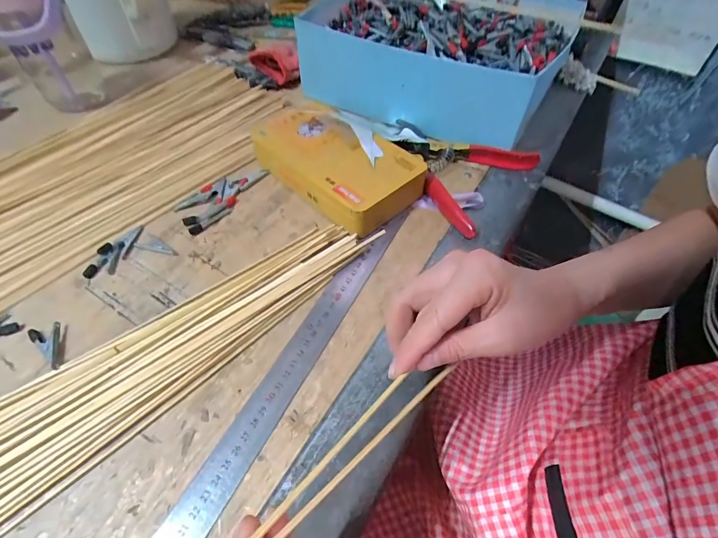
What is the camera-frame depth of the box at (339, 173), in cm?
40.4
